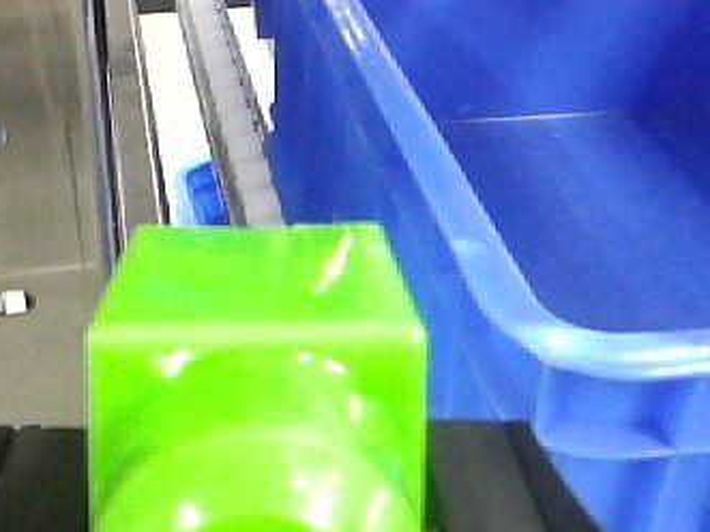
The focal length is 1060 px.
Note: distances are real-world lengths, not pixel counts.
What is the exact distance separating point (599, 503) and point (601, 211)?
34.3cm

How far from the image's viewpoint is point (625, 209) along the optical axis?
60.9 cm

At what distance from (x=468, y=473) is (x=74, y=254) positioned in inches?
6.34

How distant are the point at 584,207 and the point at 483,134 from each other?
0.090 meters

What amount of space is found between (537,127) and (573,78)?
3.9 cm

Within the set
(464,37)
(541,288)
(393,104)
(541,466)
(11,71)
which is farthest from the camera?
(464,37)

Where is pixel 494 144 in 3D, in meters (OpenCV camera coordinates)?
(0.085, -0.075, 0.660)

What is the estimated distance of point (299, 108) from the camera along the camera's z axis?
0.516 meters

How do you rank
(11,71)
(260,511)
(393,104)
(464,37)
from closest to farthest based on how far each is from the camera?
(260,511), (11,71), (393,104), (464,37)

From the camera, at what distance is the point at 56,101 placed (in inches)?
8.52

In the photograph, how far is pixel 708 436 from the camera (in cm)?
26.7

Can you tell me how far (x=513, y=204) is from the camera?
609 millimetres

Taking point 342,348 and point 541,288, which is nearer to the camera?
point 342,348

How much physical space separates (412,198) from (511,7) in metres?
0.355

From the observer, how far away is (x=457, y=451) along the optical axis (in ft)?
0.343

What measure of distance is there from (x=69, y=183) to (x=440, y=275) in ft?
0.369

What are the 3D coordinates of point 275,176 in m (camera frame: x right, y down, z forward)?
(-0.044, -0.050, 0.590)

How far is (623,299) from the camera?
21.61 inches

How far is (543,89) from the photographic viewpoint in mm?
679

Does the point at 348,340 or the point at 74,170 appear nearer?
the point at 348,340

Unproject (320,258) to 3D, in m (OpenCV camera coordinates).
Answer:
(-0.003, -0.001, 0.108)

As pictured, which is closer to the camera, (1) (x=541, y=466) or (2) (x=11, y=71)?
(1) (x=541, y=466)

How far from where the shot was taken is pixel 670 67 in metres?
0.690
